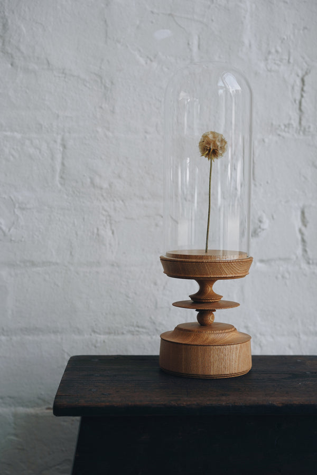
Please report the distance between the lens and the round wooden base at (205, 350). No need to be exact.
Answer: About 87 centimeters.
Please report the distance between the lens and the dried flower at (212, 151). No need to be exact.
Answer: About 92 centimeters.
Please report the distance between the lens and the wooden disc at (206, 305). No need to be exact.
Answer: About 91 centimeters.
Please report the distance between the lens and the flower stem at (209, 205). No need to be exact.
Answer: About 92 centimeters.
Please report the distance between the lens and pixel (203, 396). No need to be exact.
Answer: About 83 centimeters.
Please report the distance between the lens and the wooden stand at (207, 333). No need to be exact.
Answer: About 88 centimeters.
